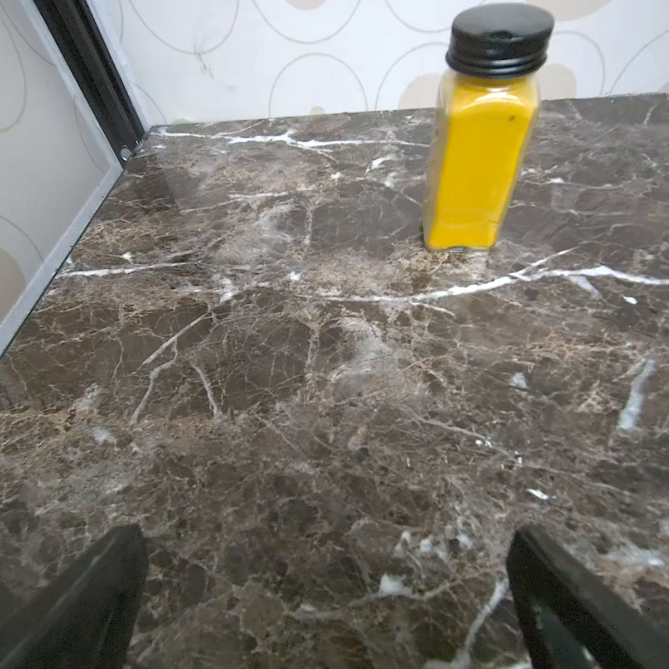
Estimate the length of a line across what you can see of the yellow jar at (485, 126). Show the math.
True size ~ 4.4 cm
Opposite edges: (436, 118), (530, 135)
Apparent size = sqrt((530 - 436)**2 + (135 - 118)**2) = 96 px
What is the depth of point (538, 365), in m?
0.19
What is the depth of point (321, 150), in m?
0.32
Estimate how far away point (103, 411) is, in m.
0.20
